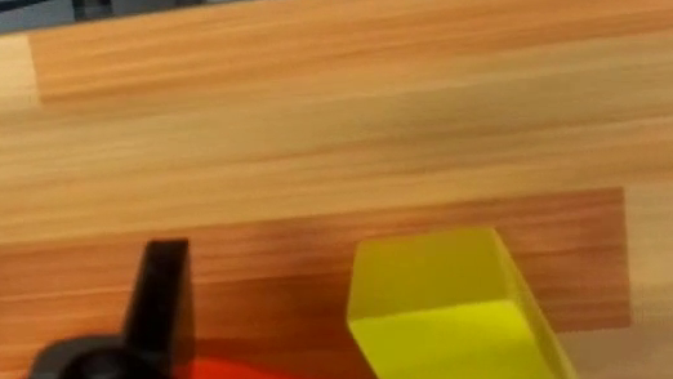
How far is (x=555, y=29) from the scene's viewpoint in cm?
18.9

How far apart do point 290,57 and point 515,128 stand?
4.8 cm

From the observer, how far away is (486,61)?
0.192 metres

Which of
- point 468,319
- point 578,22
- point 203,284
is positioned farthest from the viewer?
point 203,284

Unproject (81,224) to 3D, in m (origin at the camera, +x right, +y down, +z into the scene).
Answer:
(-0.057, 0.008, 0.208)

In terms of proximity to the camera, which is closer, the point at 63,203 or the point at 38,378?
the point at 38,378

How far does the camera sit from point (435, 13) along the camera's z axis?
191 millimetres

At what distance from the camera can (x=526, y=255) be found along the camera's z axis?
0.201 m

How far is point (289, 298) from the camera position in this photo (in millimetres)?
208

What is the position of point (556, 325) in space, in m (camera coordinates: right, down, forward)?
(0.046, 0.029, 0.204)

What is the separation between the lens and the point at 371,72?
0.194 meters

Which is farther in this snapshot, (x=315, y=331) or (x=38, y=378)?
(x=315, y=331)

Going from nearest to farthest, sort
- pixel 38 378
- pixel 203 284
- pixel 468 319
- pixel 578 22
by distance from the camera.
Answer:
1. pixel 38 378
2. pixel 468 319
3. pixel 578 22
4. pixel 203 284

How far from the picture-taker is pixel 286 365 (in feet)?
0.698

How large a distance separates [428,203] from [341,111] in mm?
27

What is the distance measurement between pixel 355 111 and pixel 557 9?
0.045 metres

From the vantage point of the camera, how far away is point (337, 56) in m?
0.194

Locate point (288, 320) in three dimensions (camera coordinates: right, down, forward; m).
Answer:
(-0.011, 0.029, 0.210)

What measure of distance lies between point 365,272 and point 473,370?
0.029m

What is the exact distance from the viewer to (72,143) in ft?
0.669

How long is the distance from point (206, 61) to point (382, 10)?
0.125 ft

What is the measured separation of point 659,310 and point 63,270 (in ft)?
0.424
